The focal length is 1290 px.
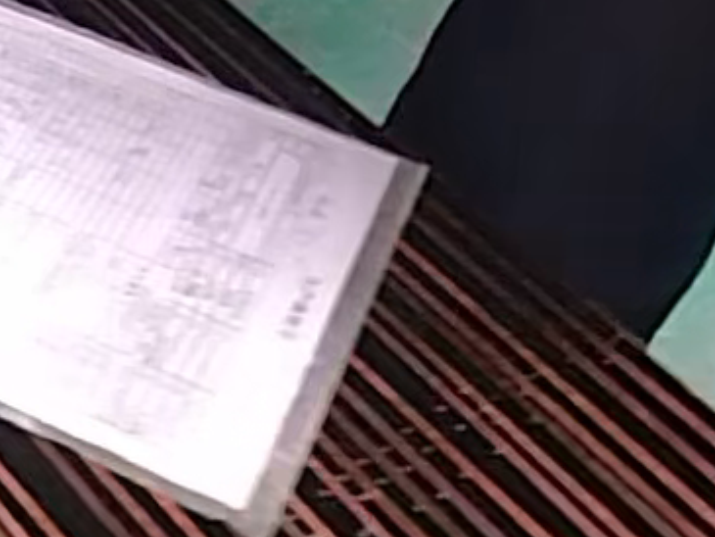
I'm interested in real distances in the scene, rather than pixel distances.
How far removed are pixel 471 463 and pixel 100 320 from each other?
16.1 centimetres

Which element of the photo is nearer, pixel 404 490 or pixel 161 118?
pixel 404 490

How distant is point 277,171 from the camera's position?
60.0 centimetres

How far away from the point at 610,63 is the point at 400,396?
0.16 meters

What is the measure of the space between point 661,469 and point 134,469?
216 millimetres

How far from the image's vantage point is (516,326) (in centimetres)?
58.4

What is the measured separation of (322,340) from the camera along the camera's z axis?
0.55 m

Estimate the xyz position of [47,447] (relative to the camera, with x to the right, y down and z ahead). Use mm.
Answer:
(-116, 68, 477)

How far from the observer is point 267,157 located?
1.977 ft

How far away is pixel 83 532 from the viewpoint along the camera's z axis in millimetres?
458

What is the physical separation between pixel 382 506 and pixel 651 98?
188mm

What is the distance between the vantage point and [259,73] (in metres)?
0.65

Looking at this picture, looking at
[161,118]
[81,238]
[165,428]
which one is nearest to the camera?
[165,428]

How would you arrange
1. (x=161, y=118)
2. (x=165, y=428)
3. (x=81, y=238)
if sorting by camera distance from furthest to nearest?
(x=161, y=118), (x=81, y=238), (x=165, y=428)

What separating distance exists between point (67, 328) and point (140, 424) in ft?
0.18

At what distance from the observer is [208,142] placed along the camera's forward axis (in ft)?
1.97

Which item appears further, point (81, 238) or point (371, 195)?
point (371, 195)

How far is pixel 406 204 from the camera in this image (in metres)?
0.60

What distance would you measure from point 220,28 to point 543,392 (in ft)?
0.82

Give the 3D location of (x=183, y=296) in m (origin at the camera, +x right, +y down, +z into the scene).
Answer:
(-0.073, 0.012, 0.543)

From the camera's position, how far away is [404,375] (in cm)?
55.0

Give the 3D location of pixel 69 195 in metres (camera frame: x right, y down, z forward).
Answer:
(-0.127, -0.033, 0.563)
